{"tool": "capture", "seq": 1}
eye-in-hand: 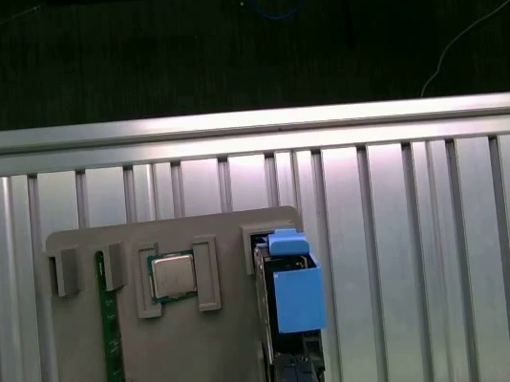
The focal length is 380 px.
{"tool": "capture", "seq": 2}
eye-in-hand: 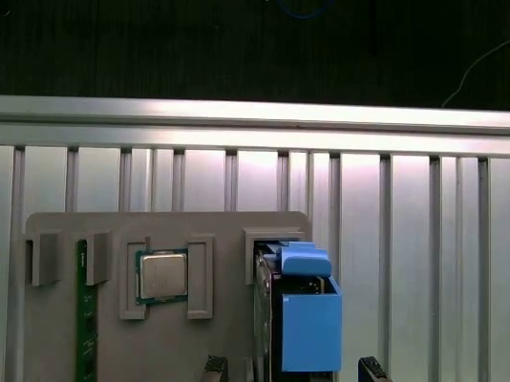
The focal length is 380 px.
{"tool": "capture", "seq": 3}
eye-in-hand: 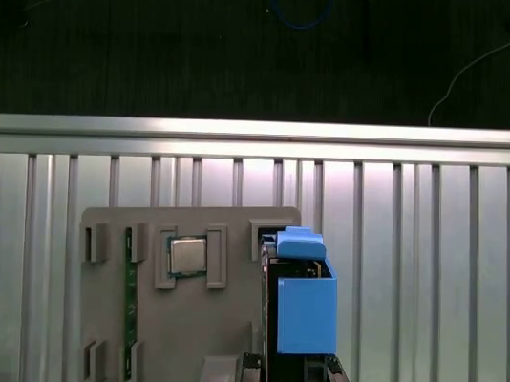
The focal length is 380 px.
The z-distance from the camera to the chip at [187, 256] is 346 millimetres.
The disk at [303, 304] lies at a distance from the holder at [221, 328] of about 252 millimetres.
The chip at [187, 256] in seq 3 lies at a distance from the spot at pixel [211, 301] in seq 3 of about 49 millimetres.
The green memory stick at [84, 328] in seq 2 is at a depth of 251 millimetres.
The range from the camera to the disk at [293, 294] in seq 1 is 156 millimetres.
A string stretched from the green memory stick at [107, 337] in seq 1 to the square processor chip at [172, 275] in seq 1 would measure 65 millimetres.
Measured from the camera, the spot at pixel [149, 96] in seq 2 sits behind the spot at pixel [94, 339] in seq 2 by 849 millimetres.
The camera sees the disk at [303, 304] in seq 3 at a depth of 121 millimetres.
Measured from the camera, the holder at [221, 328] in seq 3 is 351 millimetres away.
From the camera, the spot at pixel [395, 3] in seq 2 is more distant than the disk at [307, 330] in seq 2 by 1014 millimetres.
